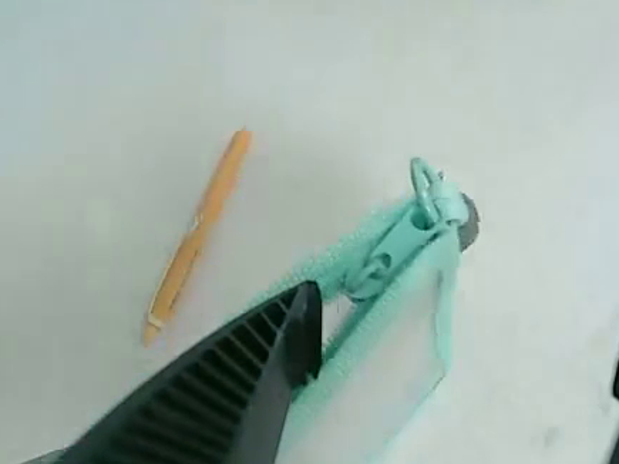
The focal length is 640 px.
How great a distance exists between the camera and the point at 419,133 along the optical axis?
375 mm

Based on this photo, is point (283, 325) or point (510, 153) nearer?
point (283, 325)

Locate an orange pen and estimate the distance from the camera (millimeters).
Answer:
[198, 234], 378 millimeters

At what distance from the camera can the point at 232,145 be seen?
15.47 inches

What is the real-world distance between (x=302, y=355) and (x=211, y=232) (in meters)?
0.255

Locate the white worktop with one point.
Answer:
(54, 29)

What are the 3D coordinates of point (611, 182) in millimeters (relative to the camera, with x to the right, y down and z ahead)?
(167, -27, 347)

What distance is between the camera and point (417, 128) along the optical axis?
0.376 metres

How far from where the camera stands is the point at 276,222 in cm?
37.5

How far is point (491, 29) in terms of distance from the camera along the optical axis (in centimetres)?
38.7

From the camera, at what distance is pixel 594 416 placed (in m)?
0.315

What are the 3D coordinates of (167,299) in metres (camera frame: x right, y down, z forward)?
(-0.080, 0.038, 0.369)

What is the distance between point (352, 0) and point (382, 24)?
1.09 inches

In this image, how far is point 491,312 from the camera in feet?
1.109

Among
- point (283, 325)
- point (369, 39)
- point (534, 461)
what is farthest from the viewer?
point (369, 39)

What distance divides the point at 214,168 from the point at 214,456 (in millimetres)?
313

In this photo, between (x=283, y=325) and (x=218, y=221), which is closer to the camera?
(x=283, y=325)

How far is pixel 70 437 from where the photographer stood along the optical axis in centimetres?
35.9

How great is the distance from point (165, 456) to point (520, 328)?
0.912 feet
